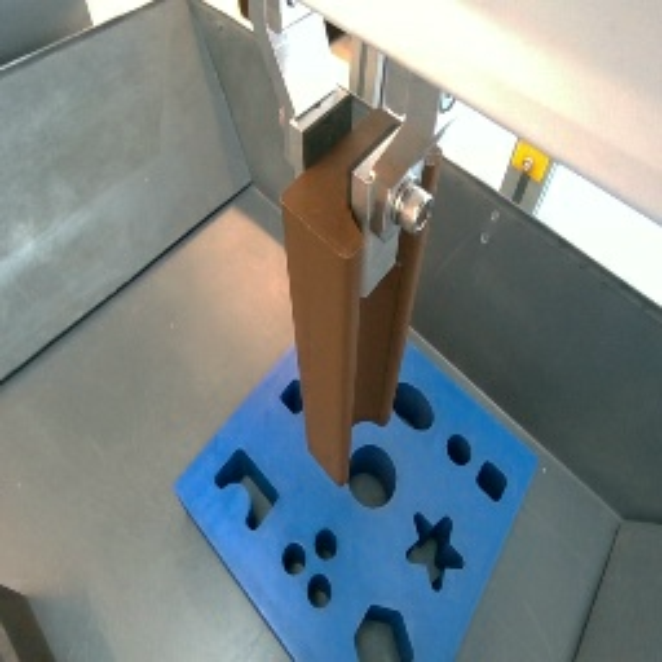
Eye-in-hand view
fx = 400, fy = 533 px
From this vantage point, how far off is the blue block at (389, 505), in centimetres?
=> Depth: 34 cm.
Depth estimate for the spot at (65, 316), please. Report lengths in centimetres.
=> That's 46 cm.
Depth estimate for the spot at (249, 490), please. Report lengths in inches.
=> 15 in from the camera.
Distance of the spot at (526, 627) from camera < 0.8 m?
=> yes
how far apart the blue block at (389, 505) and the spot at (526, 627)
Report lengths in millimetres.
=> ~146 mm
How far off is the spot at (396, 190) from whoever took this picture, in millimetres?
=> I'd estimate 110 mm.
